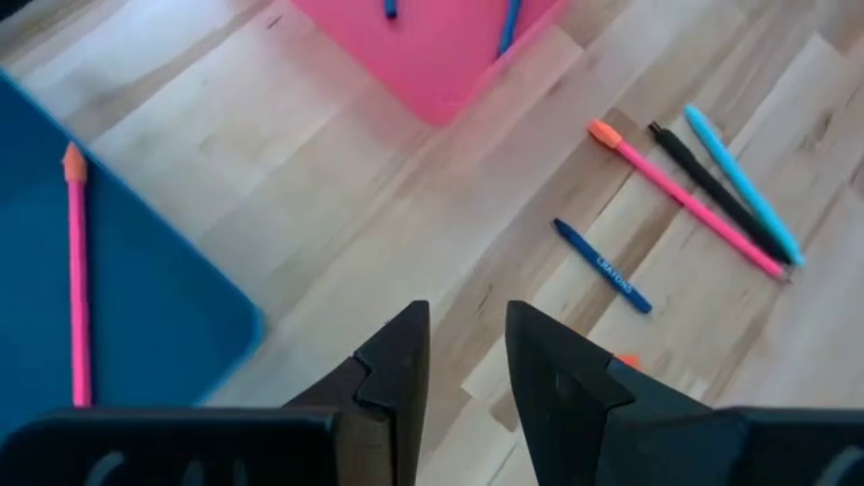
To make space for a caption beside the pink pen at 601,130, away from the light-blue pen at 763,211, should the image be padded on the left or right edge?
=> left
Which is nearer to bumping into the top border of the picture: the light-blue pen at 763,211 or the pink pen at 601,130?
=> the pink pen
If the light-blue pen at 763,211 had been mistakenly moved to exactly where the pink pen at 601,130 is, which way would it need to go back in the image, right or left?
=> right
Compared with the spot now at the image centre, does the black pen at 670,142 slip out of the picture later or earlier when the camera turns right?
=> later
